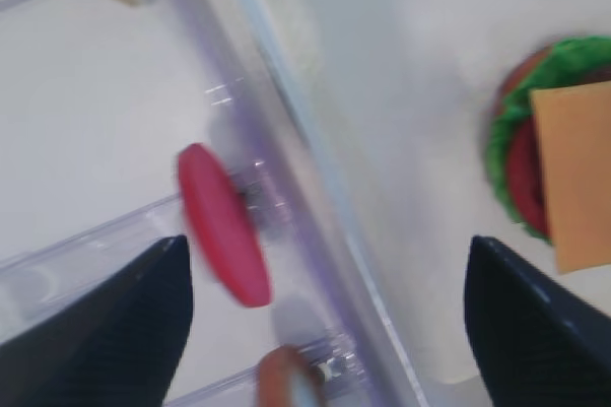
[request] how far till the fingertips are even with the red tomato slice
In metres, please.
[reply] About 0.083 metres
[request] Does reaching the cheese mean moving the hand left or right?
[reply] Right
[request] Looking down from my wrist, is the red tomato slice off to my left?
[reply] Yes
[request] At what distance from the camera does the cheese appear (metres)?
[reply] About 0.223 metres
